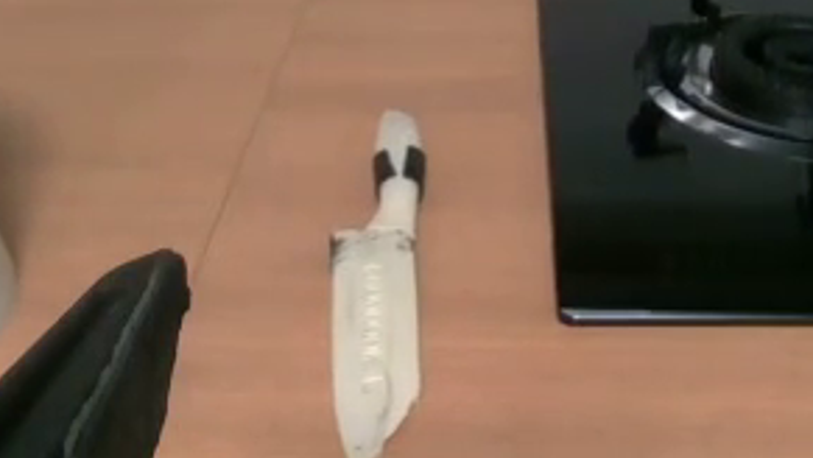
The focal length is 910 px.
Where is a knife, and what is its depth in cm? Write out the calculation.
Position in the image: (375, 353)
Endpoints: (332, 289), (413, 291)
Apparent size = √((413 - 332)² + (291 - 289)²) = 81 px
Actual size ≈ 4.2 cm
Depth = focal length · actual size / apparent size = 910 · 4.2 / 81 = 47.2 cm
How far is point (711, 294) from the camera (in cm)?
47.5
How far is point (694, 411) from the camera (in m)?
0.420
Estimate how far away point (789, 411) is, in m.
0.420
